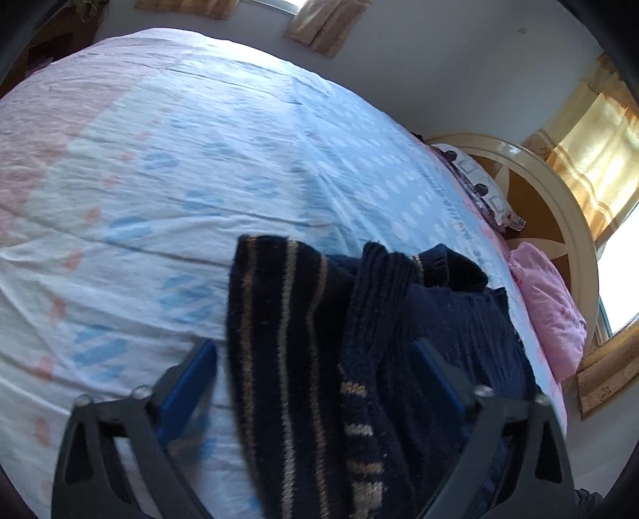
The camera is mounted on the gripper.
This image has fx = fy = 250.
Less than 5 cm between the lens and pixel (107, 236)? no
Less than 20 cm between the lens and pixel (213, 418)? yes
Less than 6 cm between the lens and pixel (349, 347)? no
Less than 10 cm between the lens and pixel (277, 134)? no
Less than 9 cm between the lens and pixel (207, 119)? no
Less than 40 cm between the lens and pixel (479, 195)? no
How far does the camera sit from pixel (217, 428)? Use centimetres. 8.6
